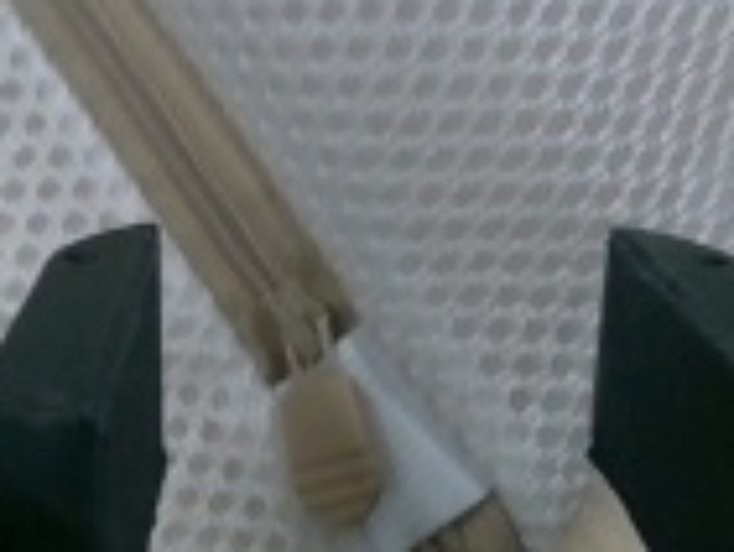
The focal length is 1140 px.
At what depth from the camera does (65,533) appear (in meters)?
0.07

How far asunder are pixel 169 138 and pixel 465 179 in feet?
0.09

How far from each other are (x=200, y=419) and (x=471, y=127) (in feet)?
0.13

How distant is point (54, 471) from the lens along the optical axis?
0.227 ft

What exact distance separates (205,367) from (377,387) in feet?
0.06

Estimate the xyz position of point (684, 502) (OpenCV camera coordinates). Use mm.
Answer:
(23, 16, 84)

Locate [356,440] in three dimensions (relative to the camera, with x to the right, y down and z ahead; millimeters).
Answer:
(-1, 16, 113)

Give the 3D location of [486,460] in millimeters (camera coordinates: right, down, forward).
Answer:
(12, 19, 120)

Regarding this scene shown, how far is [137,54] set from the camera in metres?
0.11

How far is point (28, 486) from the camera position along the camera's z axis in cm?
6.9

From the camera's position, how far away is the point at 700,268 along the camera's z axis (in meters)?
0.09

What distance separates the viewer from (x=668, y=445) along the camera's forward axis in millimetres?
87

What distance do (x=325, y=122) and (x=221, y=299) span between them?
0.02 m

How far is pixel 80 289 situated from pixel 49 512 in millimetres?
17

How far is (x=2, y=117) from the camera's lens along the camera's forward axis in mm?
104

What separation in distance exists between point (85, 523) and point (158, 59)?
5.1 centimetres

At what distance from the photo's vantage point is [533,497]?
122 mm

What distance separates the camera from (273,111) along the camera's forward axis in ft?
0.35
